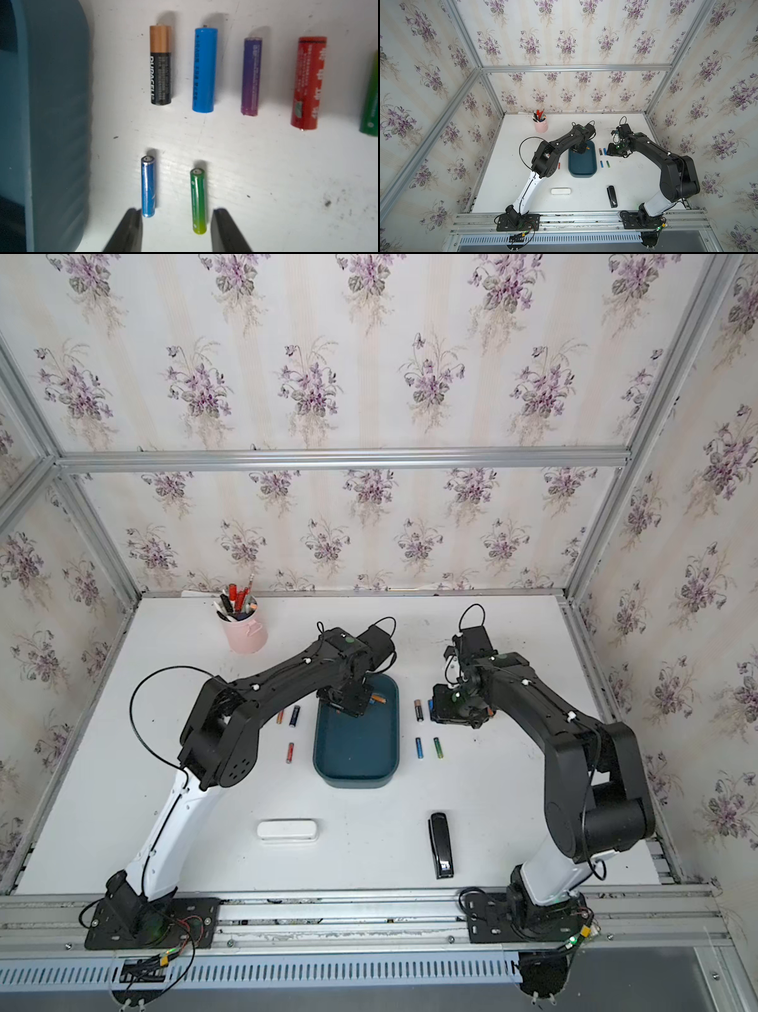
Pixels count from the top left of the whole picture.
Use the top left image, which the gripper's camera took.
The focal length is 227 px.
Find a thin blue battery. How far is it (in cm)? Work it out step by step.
Position in the image: (148, 186)
Opposite edges: (148, 155), (148, 217)
Apparent span = 217 - 155 = 62 px
Physical span ≈ 4.5 cm
Distance = focal length * physical span / apparent span = 227 * 4.5 / 62 = 16.5 cm
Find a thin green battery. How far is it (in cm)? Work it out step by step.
Position in the image: (198, 200)
Opposite edges: (197, 167), (200, 234)
Apparent span = sqrt((200 - 197)^2 + (234 - 167)^2) = 67 px
Physical span ≈ 4.6 cm
Distance = focal length * physical span / apparent span = 227 * 4.6 / 67 = 15.6 cm
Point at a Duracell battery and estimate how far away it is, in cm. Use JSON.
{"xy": [159, 65], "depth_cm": 14.4}
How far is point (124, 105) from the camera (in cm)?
17.0
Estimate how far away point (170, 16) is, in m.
0.15
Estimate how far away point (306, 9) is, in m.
0.13
